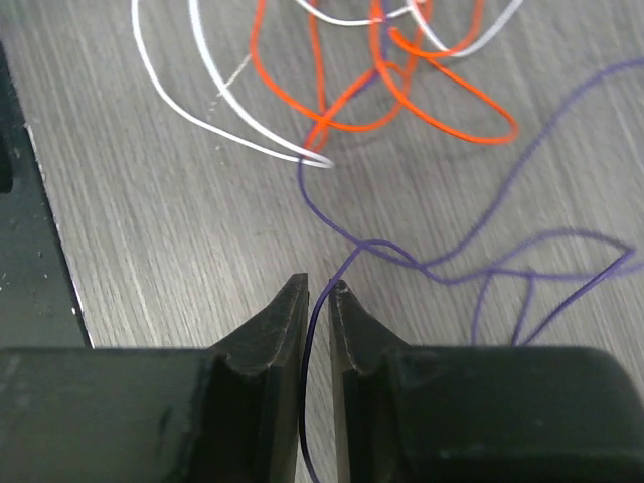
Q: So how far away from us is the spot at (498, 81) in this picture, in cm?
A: Depth: 17.5 cm.
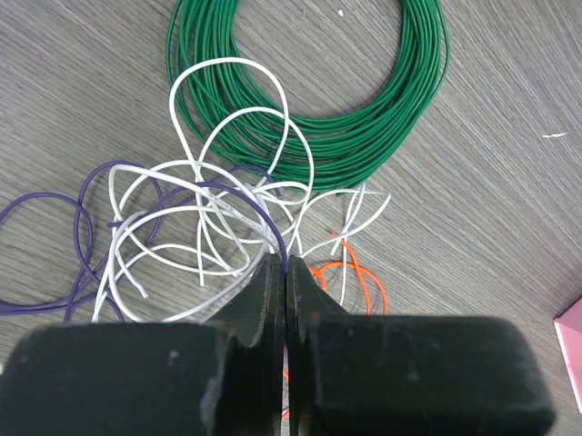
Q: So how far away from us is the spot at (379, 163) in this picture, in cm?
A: Depth: 20.4 cm.
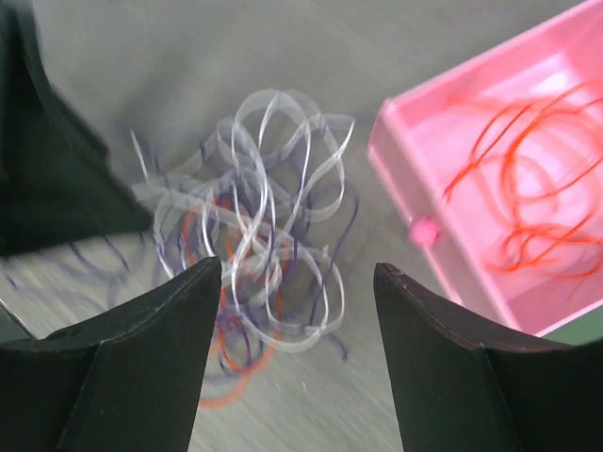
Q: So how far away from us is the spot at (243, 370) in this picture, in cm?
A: Depth: 26.3 cm.
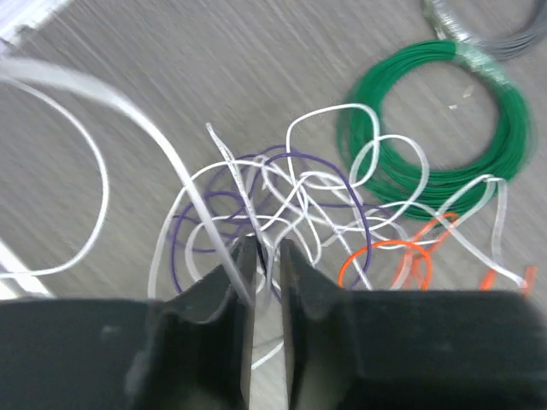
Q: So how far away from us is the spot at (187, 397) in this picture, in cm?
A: Depth: 4.4 cm.
